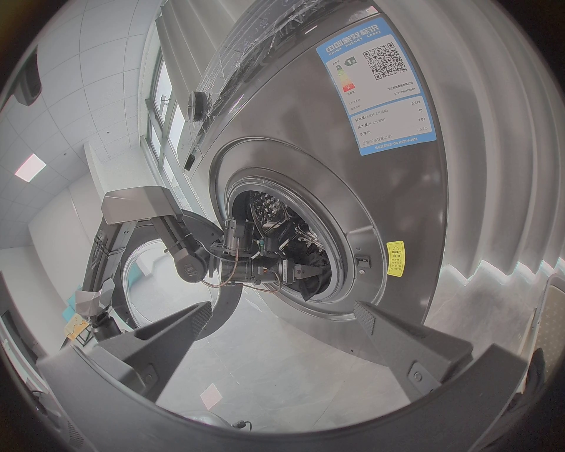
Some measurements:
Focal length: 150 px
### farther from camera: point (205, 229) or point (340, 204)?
point (205, 229)

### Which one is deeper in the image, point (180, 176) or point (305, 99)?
point (180, 176)

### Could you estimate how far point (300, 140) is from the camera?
15.2 cm

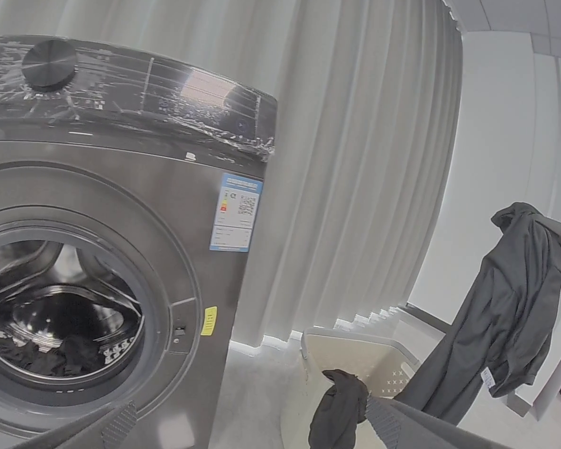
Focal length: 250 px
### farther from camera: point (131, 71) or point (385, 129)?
point (385, 129)

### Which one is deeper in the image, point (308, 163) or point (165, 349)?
point (308, 163)

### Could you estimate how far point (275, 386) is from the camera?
82.9 cm

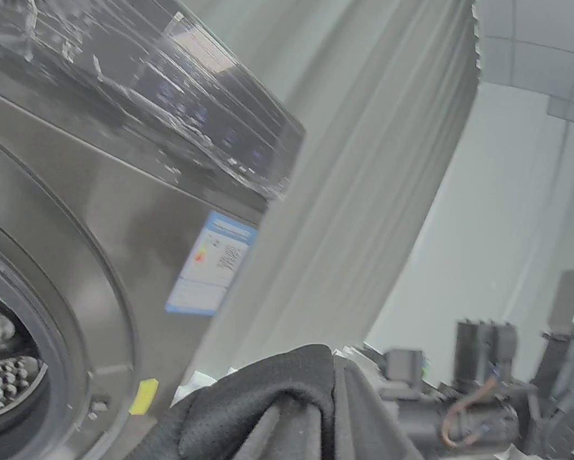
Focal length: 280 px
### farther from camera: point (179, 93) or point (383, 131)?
point (383, 131)

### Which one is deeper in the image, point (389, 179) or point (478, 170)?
point (478, 170)

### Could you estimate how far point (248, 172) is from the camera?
26.2 cm

